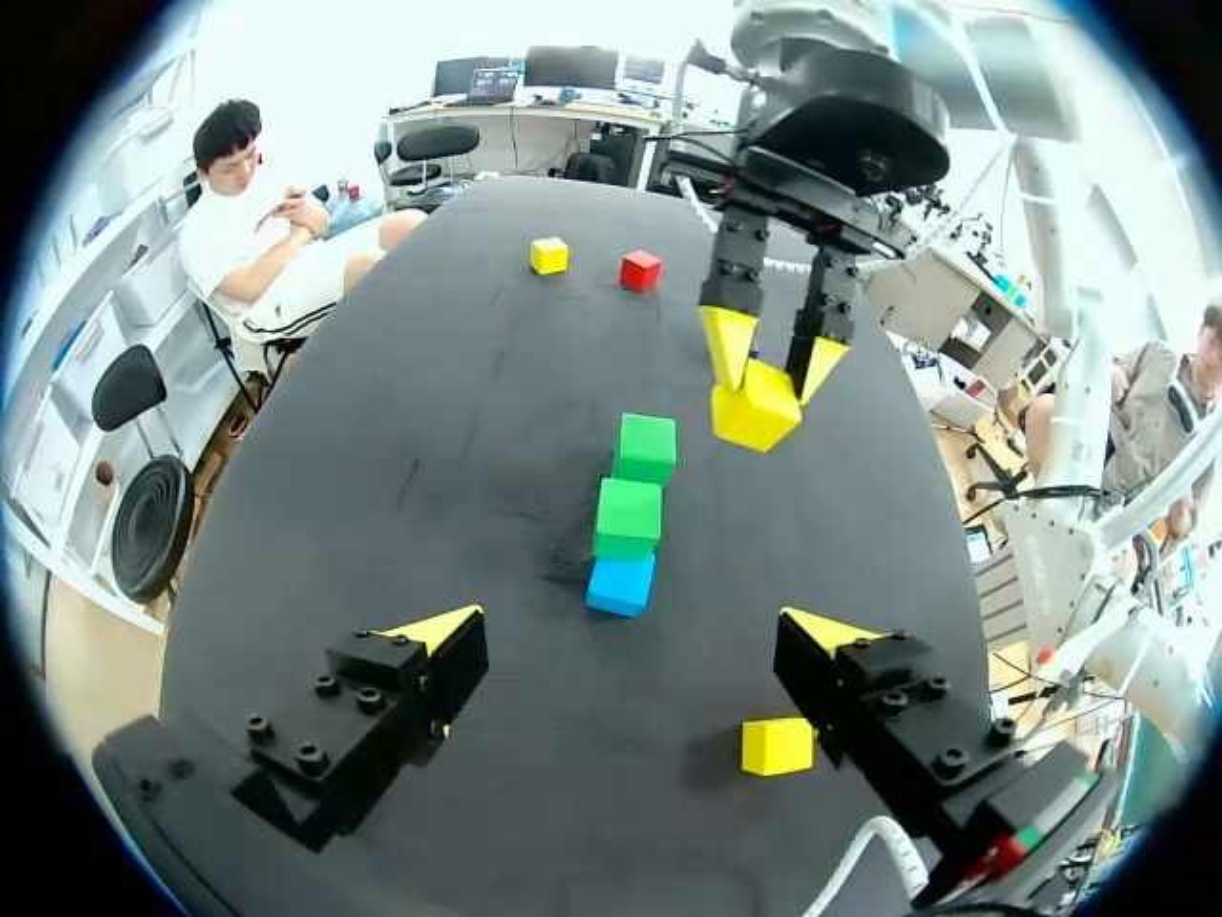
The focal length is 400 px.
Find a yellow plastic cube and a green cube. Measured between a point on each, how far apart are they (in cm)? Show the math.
Yellow plastic cube: pixel (757, 415), depth ≈ 17.5 cm
Green cube: pixel (631, 505), depth ≈ 19.4 cm
Gap in the image plane ≈ 7.1 cm
Depth gap = 19.4 − 17.5 = 1.9 cm
Distance = √(gap in the image plane² + depth gap²) = √(7.1² + 1.9²) = 7.3 cm
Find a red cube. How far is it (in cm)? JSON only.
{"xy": [638, 276], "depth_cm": 38.5}
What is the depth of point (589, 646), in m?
0.207
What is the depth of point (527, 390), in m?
0.298
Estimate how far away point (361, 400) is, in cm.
26.6
